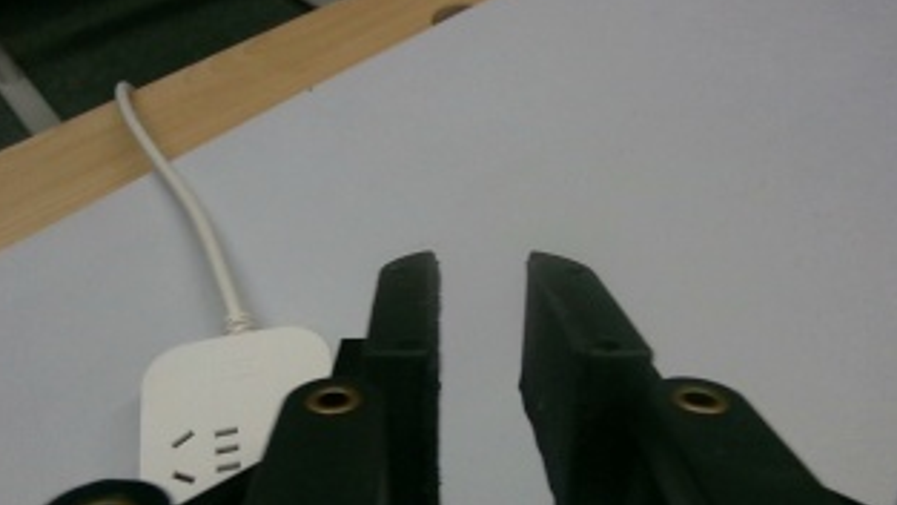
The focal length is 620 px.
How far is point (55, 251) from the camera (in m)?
0.30
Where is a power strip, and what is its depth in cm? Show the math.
Location: (222, 383)
Edges: (140, 445), (325, 346)
Apparent size = sqrt((325 - 140)**2 + (445 - 346)**2) = 210 px
Actual size ~ 7.1 cm
Depth = focal length * actual size / apparent size = 620 * 7.1 / 210 = 21.0 cm
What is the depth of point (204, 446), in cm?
20.7
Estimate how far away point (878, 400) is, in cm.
26.3
